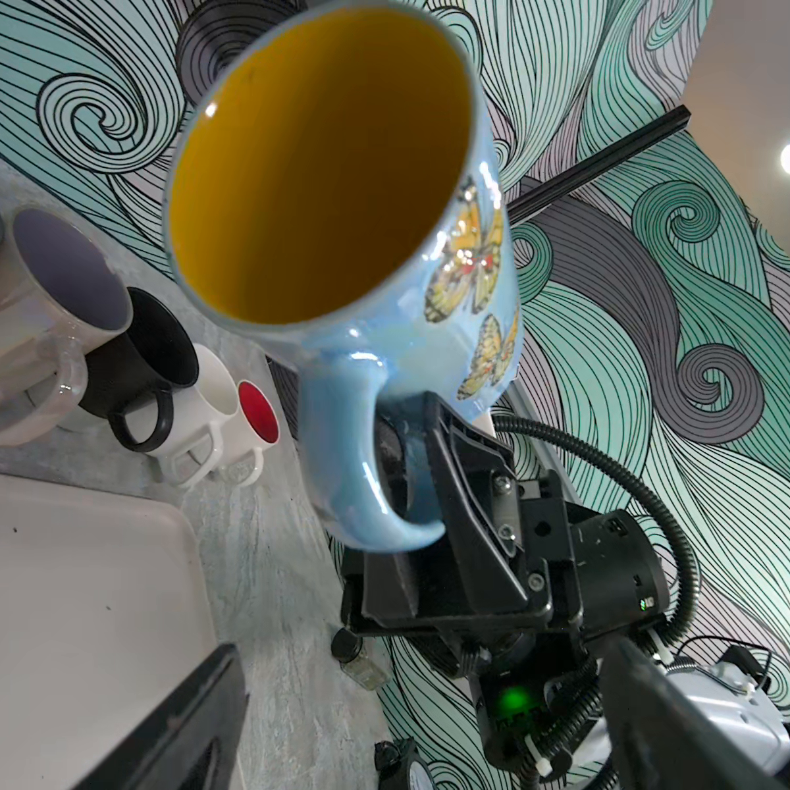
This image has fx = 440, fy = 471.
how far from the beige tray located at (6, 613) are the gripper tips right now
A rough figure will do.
32 cm
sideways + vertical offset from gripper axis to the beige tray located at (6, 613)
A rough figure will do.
26 cm left; 14 cm down
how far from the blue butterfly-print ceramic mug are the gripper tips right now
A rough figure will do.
14 cm
